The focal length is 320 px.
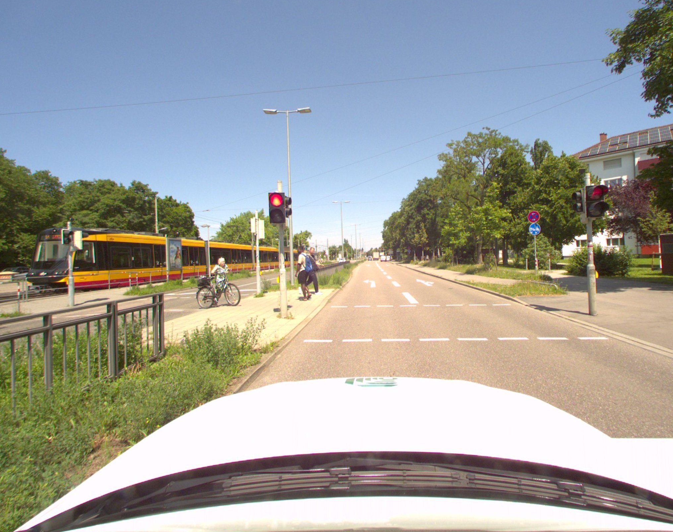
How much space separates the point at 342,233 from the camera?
41975mm

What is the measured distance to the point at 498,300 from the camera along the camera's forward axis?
10.1 metres

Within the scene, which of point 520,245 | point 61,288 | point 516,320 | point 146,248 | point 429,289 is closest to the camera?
point 516,320

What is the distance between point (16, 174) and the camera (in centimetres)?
6370

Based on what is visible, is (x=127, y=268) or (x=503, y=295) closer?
(x=503, y=295)

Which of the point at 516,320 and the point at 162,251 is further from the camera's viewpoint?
the point at 162,251

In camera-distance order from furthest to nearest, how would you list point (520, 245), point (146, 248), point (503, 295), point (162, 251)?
point (520, 245), point (162, 251), point (146, 248), point (503, 295)

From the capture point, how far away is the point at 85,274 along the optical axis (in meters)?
17.9

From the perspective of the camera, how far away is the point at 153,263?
2269cm

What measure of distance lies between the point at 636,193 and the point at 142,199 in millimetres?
65656

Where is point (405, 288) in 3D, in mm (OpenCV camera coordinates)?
(3254, 1034, 14662)

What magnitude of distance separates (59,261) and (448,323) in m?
21.0

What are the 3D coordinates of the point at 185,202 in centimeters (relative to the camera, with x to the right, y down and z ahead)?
(-3453, -1455, 7836)

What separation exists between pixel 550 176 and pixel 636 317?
83.0 feet

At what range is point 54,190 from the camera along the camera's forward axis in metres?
71.3

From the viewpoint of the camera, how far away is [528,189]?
96.6 feet

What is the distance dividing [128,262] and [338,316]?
17.5 metres

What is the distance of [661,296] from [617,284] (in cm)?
370

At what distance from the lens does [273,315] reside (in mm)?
8445

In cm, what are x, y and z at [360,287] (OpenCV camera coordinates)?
(127, 104, 1583)

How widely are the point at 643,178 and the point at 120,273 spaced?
83.7ft

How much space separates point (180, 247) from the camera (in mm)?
21334
